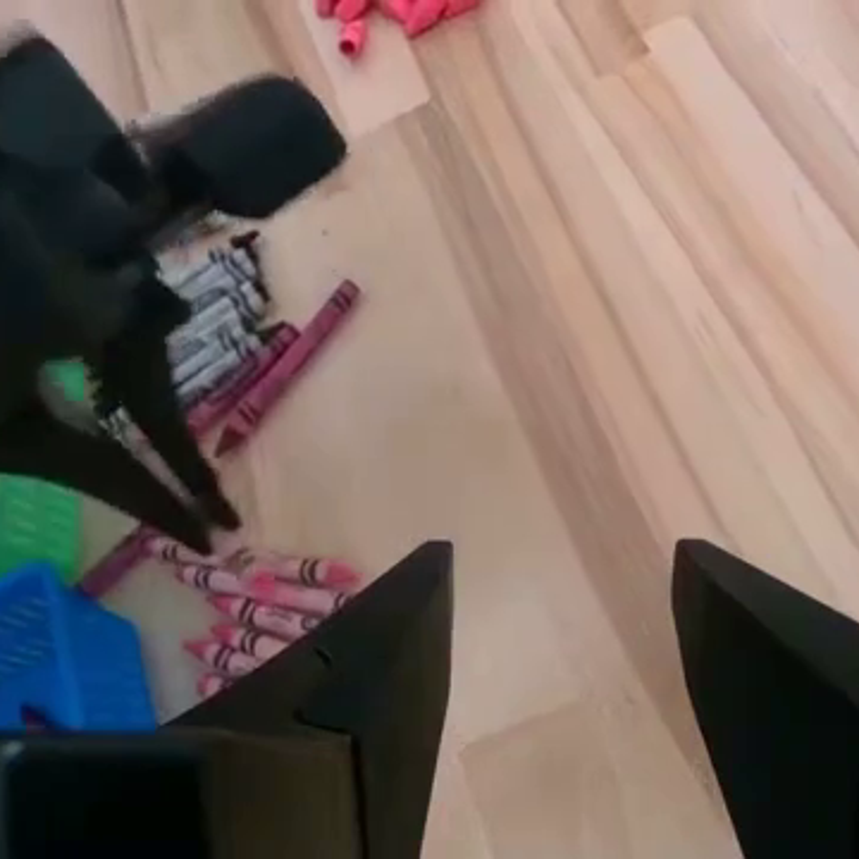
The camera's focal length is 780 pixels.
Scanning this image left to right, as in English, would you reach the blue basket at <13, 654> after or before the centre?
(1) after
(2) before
2
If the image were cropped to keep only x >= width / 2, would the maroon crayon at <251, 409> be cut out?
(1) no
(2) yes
2
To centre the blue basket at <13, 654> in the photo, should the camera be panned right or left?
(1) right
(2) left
2
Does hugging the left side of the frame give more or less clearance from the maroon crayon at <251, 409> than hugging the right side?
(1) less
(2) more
1
